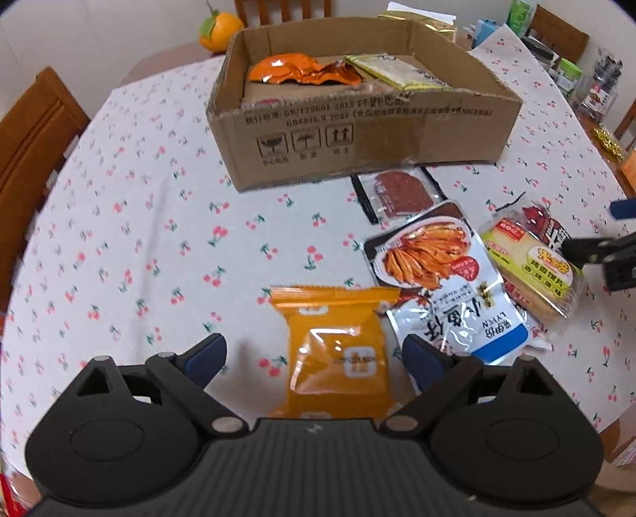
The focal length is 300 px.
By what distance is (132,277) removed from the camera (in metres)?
0.205

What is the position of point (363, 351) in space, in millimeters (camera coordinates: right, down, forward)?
(25, 42, 143)

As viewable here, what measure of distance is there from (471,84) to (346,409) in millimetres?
321

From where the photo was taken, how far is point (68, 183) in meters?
0.272

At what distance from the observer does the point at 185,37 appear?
890mm

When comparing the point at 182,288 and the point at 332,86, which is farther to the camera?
the point at 332,86

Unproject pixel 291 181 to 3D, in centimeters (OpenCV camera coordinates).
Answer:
(-1.8, -7.0, 23.4)

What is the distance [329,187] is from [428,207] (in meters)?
0.082

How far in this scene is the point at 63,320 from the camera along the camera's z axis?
18.8 cm

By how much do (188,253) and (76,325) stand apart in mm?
122

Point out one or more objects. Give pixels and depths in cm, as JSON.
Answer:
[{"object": "orange snack packet", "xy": [338, 354], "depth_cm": 14.3}, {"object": "cardboard box", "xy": [357, 139], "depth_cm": 20.5}]

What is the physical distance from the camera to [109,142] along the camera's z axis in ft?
0.990

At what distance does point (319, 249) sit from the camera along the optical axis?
8.20 inches

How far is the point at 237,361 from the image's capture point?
174 mm

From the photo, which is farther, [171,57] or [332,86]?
[171,57]

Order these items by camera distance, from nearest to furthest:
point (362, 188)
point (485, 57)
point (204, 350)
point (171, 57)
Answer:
1. point (204, 350)
2. point (362, 188)
3. point (485, 57)
4. point (171, 57)

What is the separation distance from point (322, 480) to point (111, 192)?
12.74 inches

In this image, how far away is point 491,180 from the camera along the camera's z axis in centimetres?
23.5
